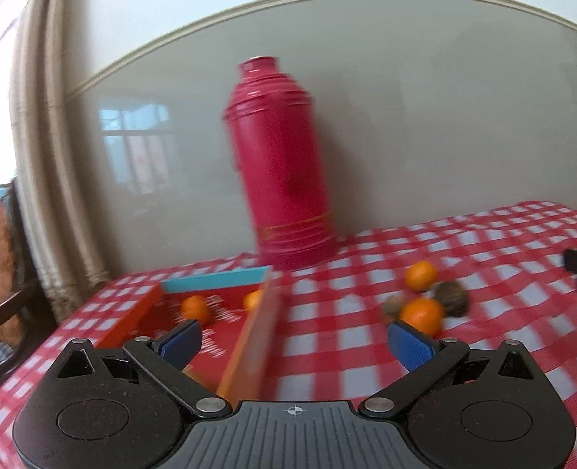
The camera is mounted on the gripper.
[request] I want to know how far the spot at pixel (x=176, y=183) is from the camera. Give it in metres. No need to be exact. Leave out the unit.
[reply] 0.61
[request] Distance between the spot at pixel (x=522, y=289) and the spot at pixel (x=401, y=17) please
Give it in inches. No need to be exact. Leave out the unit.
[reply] 23
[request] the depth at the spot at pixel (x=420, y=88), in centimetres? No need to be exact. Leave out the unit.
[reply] 50
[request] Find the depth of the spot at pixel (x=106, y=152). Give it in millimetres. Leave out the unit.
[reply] 607
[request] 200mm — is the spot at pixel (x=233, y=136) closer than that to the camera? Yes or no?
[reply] no
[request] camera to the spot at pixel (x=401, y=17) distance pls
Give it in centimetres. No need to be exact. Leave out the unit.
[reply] 45
